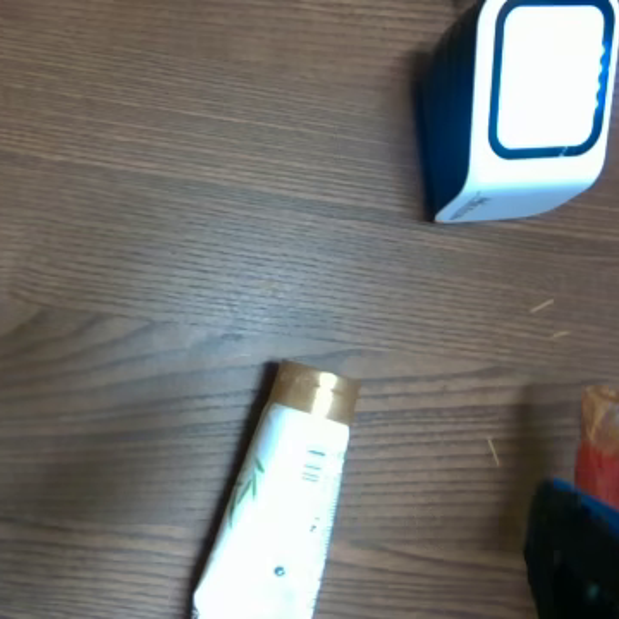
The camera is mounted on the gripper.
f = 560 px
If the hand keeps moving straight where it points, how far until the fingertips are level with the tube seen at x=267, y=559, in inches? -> 5.5
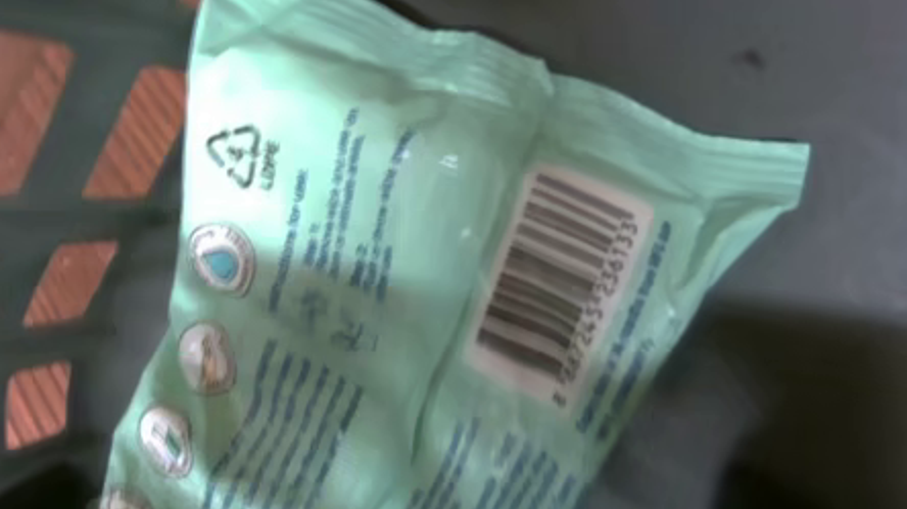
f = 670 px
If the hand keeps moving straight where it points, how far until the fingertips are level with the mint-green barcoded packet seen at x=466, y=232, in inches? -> 0.4
